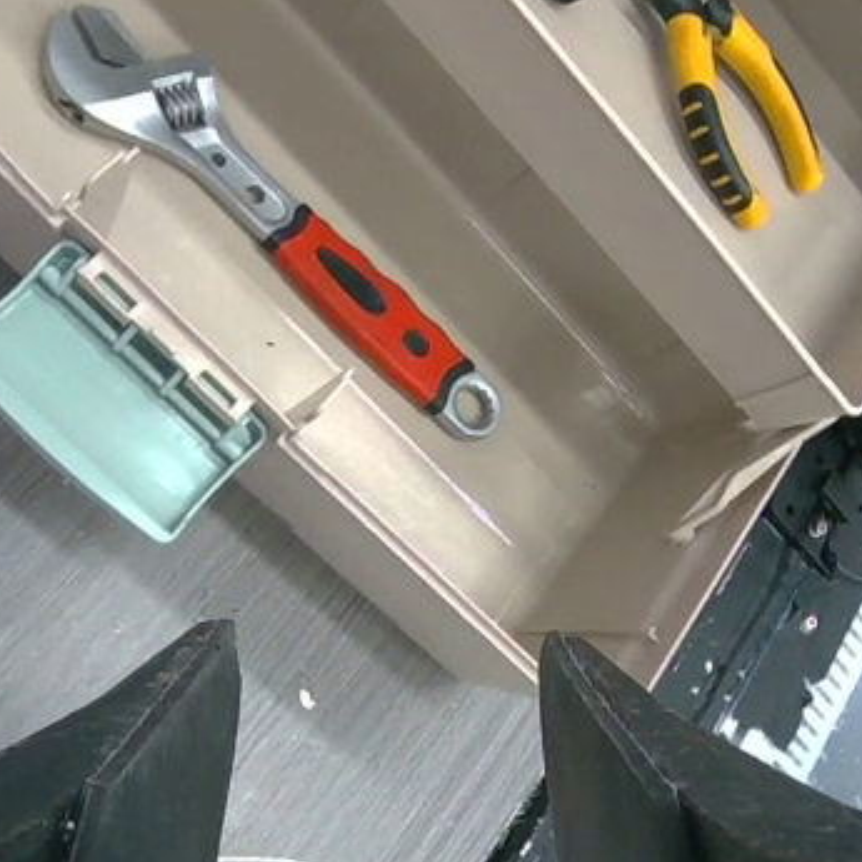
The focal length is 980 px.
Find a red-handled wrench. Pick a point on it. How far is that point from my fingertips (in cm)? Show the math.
Where the fingertips would meet: at (385, 645), depth ≈ 14.9 cm
Red-handled wrench: at (153, 103), depth ≈ 41.0 cm
Ahead = object depth − fingertip depth = 41.0 − 14.9 = 26.1 cm
Right of the fingertips ≈ -10.2 cm
Down from the fingertips ≈ -19.8 cm
Straight-line distance = √(ahead² + right² + down²) = √(26.1² + (-10.2)² + (-19.8)²) = 34.3 cm
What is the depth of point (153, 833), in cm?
9.6
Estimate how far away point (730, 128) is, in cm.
39.5
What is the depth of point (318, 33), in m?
0.456
